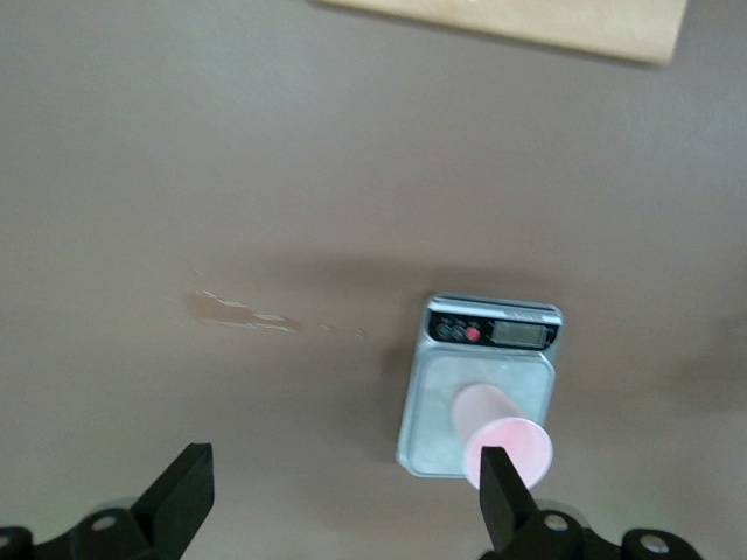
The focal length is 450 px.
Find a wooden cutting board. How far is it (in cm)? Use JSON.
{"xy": [639, 29], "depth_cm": 39.9}
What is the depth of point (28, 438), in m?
0.459
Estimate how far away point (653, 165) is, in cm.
44.9
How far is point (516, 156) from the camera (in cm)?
43.2
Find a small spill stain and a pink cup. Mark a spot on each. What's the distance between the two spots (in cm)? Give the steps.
Small spill stain: pixel (203, 306), depth ~ 44.0 cm
Pink cup: pixel (488, 420), depth ~ 38.7 cm
Gap in the image plane ~ 28.1 cm
Depth gap = 44.0 - 38.7 = 5.3 cm
Straight-line distance = sqrt(gap in the image plane**2 + depth gap**2) = sqrt(28.1**2 + 5.3**2) = 28.6 cm
